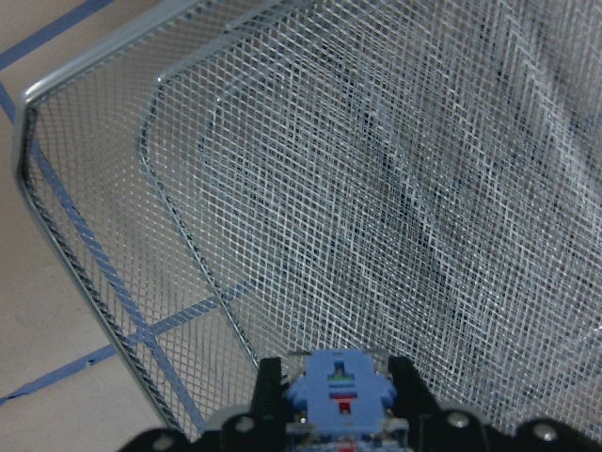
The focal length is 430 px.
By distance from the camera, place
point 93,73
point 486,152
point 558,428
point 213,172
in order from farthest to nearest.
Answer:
point 213,172, point 486,152, point 93,73, point 558,428

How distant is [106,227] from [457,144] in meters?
0.274

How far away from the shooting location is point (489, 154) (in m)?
0.293

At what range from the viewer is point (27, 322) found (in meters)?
0.369

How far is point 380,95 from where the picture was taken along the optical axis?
11.40 inches

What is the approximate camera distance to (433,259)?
30.5 cm

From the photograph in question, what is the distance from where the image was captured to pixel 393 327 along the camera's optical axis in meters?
0.312

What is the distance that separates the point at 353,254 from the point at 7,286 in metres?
0.291

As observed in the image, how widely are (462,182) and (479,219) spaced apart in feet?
0.094

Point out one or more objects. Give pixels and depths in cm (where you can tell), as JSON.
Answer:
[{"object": "button", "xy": [340, 395], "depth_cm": 13.2}, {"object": "silvery wire-mesh shelf", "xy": [395, 188]}]

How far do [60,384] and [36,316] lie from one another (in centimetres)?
6.5

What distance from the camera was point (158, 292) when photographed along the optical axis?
35.8 centimetres

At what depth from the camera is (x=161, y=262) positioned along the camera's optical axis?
351 millimetres

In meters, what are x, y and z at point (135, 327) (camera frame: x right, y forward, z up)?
(-0.143, 0.366, -0.087)

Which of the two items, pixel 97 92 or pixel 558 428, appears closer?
pixel 558 428

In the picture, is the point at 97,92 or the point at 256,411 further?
the point at 97,92

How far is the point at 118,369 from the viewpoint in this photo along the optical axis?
37.4 centimetres

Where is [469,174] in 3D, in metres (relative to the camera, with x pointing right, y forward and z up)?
(0.111, 0.295, 0.033)
